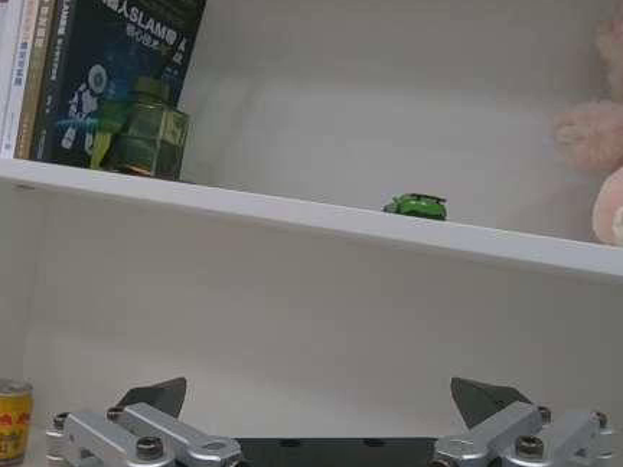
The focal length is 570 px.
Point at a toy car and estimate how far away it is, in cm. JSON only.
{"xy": [417, 206], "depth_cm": 44.3}
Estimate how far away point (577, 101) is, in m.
0.588
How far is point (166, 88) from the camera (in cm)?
62.2
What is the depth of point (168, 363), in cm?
73.0
